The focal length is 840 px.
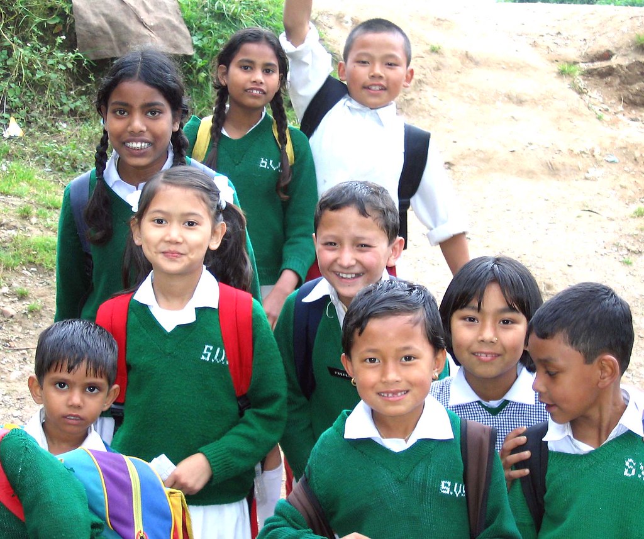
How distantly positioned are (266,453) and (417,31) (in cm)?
743

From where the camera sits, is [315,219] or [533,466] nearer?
[533,466]

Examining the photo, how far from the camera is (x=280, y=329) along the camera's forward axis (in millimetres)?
2678

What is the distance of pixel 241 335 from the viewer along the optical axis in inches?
96.9

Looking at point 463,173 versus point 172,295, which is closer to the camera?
point 172,295

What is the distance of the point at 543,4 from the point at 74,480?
10.8 m

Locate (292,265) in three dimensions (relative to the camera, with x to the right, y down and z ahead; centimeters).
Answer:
(-11, -1, 322)

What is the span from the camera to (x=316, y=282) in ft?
8.96

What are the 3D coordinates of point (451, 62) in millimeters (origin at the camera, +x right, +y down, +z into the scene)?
(1375, -2190, 8930)

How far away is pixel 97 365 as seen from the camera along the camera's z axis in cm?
238

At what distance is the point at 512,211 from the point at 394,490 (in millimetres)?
5706

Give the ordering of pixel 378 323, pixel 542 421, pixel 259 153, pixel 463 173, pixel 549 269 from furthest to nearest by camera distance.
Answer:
pixel 463 173
pixel 549 269
pixel 259 153
pixel 542 421
pixel 378 323

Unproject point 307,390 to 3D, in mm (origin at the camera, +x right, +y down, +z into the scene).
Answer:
(-47, 383, 2664)

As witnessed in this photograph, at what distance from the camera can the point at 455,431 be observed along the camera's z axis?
201cm

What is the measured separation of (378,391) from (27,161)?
523cm

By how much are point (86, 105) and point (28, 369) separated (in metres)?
3.04

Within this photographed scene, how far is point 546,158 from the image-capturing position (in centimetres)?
797

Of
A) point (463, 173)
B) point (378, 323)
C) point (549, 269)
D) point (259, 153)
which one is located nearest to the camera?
point (378, 323)

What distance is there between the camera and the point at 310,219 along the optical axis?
3.33 metres

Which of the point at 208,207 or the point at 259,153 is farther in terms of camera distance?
the point at 259,153

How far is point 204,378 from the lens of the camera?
2.42 metres

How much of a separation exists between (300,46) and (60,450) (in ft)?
5.84

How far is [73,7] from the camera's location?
23.0 feet
